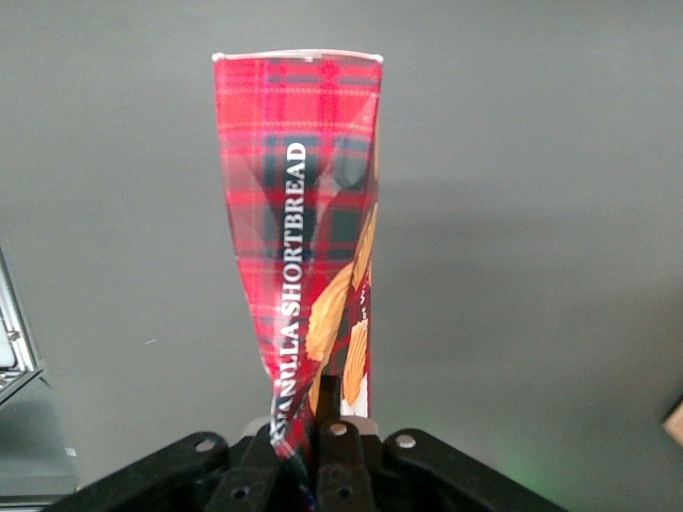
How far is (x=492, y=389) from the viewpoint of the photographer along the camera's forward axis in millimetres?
647

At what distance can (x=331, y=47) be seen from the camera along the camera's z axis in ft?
1.602

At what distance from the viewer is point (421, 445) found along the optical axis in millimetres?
106

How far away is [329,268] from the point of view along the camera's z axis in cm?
9.7

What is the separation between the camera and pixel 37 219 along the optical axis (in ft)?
1.855

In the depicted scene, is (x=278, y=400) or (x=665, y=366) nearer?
(x=278, y=400)

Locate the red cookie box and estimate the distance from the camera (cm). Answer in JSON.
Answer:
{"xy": [298, 213], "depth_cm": 9.3}

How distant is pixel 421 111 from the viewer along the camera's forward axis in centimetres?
51.1

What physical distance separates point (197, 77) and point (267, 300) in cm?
49.5

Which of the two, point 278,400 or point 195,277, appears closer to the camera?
point 278,400

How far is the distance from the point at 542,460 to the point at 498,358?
0.726 ft

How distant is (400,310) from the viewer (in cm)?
60.3

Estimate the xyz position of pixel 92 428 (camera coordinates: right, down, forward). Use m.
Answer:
(-0.420, 0.278, 0.685)

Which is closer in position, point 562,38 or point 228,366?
point 562,38

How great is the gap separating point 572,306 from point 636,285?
0.299 feet

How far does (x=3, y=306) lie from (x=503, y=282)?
72.7 centimetres

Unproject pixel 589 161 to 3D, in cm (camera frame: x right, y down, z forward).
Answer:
(31.4, -12.8, 52.7)

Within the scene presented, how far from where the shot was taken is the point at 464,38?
1.584 ft
